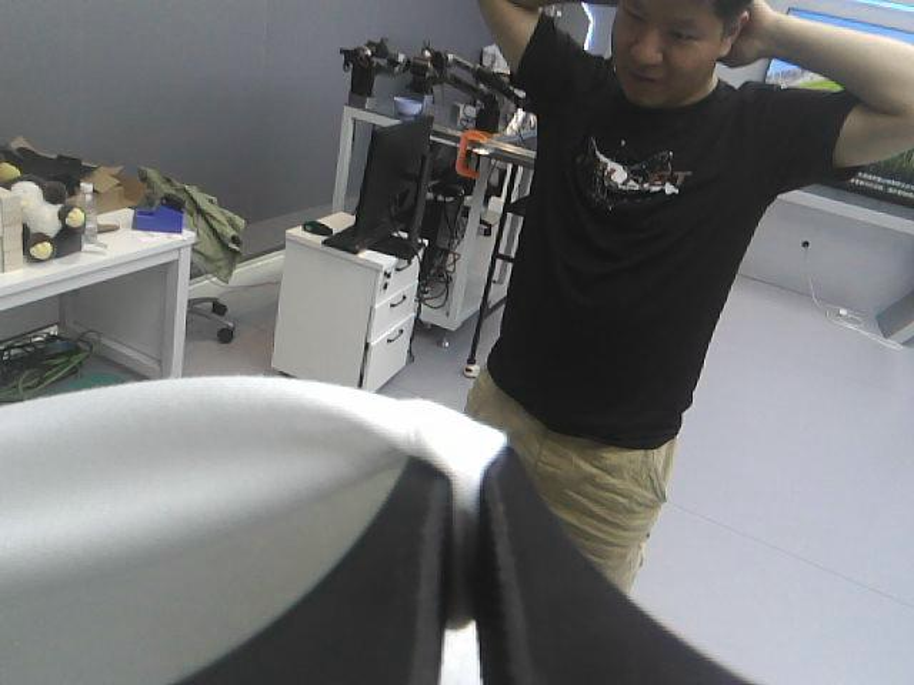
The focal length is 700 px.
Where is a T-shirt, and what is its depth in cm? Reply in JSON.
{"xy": [649, 199], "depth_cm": 92.6}
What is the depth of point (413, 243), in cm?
271.0
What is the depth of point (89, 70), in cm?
263.2
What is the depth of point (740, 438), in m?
3.132
